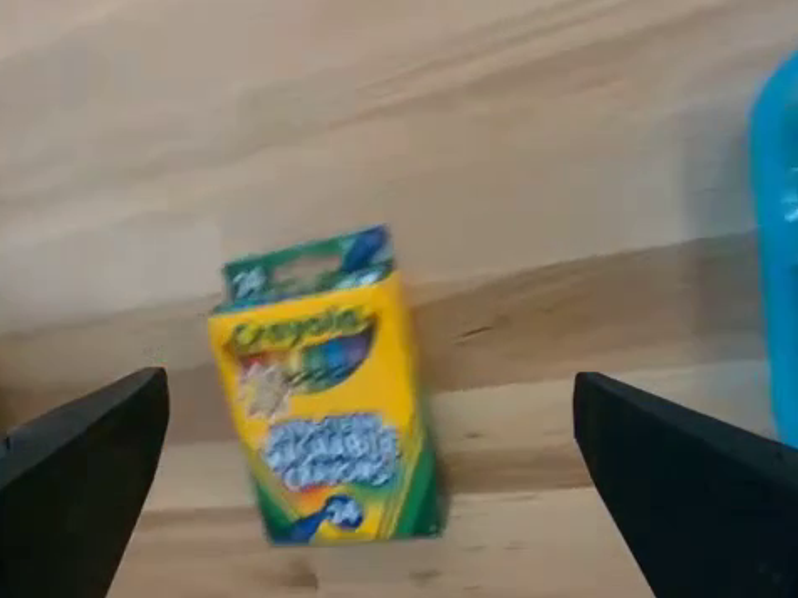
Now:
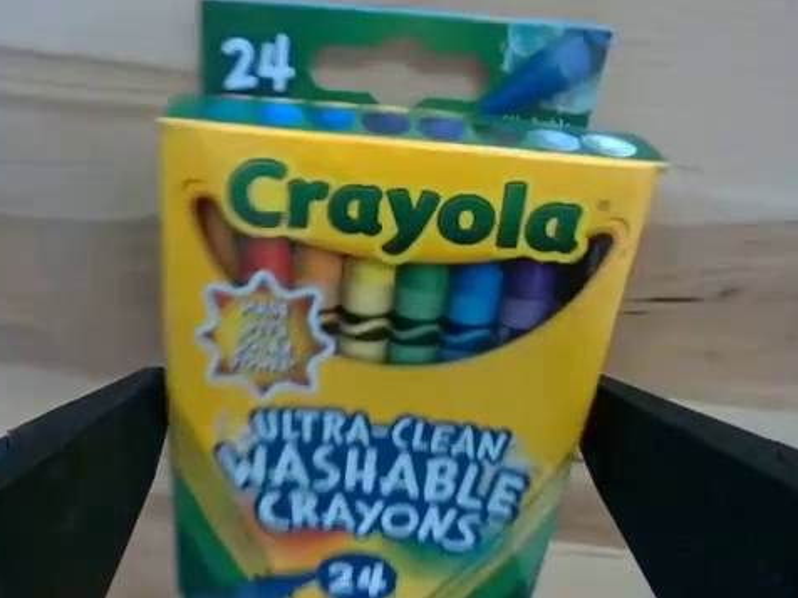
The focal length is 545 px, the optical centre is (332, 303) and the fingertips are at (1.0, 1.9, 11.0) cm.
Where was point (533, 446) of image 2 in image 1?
[391, 416]
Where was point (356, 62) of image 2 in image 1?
[288, 268]
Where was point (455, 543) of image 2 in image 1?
[374, 476]
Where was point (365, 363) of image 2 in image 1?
[303, 394]
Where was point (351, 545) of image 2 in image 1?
[332, 491]
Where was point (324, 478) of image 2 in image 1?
[306, 456]
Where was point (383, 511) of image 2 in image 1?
[337, 468]
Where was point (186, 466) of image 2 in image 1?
[251, 464]
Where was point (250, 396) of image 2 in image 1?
[265, 421]
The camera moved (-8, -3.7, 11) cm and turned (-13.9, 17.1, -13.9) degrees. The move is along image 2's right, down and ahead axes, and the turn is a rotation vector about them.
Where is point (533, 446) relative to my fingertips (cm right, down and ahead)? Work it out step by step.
In image 1: (391, 416)
Lens distortion: small
Without the rotation = (391, 416) rotated by (13.9, -17.1, 13.9) degrees = (215, 274)
Disparity in x = 215 - 533 = -318 px
Pixels from centre = 215 - 332 = -117 px
Depth = (focal length × move right - pixels from centre × move ahead) / disparity = (545 × (-8) - (-117) × 11) / (-318) = (-4360 - (-1287)) / (-318) = -3073 / (-318) = 9.7 cm
Right of the camera = (x - centre x) × depth / focal length = (533 - 332) × 9.7 / 545 = 3.6 cm
Down from the camera = (y - centre y) × depth / focal length = (446 - 303) × 9.7 / 545 = 2.5 cm
Offset = (right, down, depth) - fingertips = (3.6, 2.5, 9.7) - (1.0, 1.9, 11.0) = (2.6, 0.6, -1.3) cm
Between the fingers? maybe
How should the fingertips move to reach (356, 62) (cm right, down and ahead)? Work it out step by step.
In image 1: (288, 268)
Lens distortion: small
Without the rotation = (288, 268) rotated by (13.9, -17.1, 13.9) degrees = (138, 91)
Disparity in x = 138 - 356 = -218 px
Pixels from centre = 138 - 332 = -194 px
Depth = (focal length × move right - pixels from centre × move ahead) / disparity = (545 × (-8) - (-194) × 11) / (-218) = (-4360 - (-2134)) / (-218) = -2226 / (-218) = 10.2 cm
Right of the camera = (x - centre x) × depth / focal length = (356 - 332) × 10.2 / 545 = 0.4 cm
Down from the camera = (y - centre y) × depth / focal length = (62 - 303) × 10.2 / 545 = -4.5 cm
Offset = (right, down, depth) - fingertips = (0.4, -4.5, 10.2) - (1.0, 1.9, 11.0) = (-0.6, -6.4, -0.8) cm
Between the fingers? no
